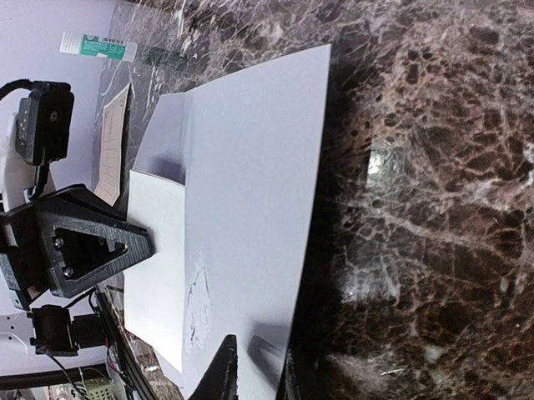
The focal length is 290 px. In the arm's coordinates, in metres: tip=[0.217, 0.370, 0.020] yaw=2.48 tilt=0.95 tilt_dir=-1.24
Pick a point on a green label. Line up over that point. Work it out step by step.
Green label: pixel (95, 46)
Going straight down, the gripper lands at: (283, 336)
Gap right in the picture: about -0.225 m
Gap up in the picture: about 0.222 m
Picture right, in the arm's axes = (cos(yaw), sin(yaw)) = (cos(2.48), sin(2.48)) = (-0.789, 0.614)
Picture up, in the arm's axes = (-sin(yaw), cos(yaw)) = (-0.614, -0.789)
Move = gap right * picture right + gap up * picture up = -0.225 * (-0.789, 0.614) + 0.222 * (-0.614, -0.789) = (0.041, -0.313) m
Goal = tip + move = (0.217, 0.370) + (0.041, -0.313) = (0.258, 0.057) m
Distance to move = sqrt(0.041^2 + (-0.313)^2) = 0.316 m
Lined up before moving (within 0.02 m)? 0.316 >= 0.02, so no
